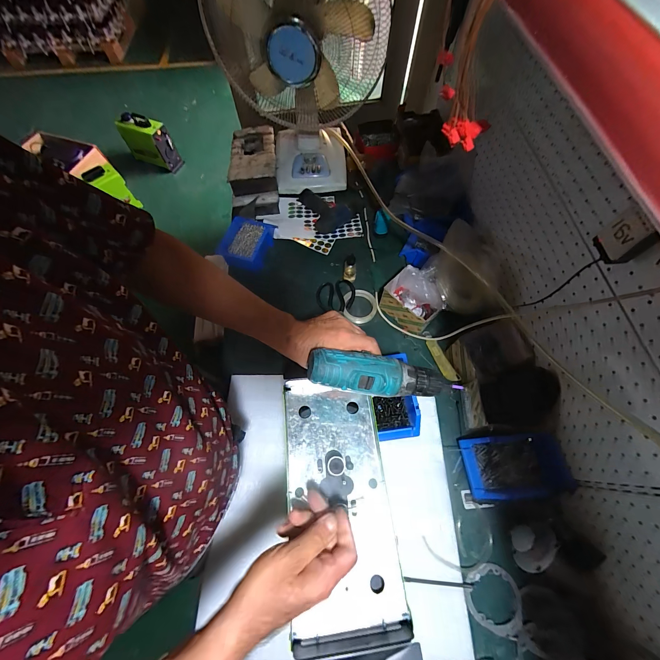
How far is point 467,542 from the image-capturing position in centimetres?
58.7

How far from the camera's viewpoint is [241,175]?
0.862m

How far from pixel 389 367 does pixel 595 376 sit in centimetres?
42.2

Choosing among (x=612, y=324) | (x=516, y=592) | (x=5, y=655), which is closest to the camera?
(x=5, y=655)

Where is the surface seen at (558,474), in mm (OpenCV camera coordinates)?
(469, 297, 585)

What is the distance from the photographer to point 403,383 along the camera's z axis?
1.185 feet

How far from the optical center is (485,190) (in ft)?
2.518

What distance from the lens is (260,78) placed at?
69.2cm

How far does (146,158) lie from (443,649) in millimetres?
2453

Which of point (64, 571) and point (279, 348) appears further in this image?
point (279, 348)

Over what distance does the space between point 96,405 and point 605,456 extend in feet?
2.384

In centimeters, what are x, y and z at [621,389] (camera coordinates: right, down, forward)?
(46.9, 9.6, 45.9)

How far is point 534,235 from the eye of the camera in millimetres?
622

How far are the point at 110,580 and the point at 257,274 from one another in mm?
694

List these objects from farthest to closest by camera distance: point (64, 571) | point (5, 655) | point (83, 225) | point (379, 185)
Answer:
point (379, 185), point (83, 225), point (64, 571), point (5, 655)

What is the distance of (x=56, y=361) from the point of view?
18.5 centimetres

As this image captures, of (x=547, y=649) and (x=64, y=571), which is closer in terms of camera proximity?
(x=64, y=571)

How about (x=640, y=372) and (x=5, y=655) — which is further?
(x=640, y=372)

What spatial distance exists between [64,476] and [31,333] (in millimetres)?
92

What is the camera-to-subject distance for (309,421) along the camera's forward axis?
0.447 meters

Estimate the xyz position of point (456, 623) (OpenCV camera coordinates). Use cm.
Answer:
(23.5, 54.4, 52.9)

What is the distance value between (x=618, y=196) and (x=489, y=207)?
0.335 metres

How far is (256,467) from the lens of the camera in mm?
629
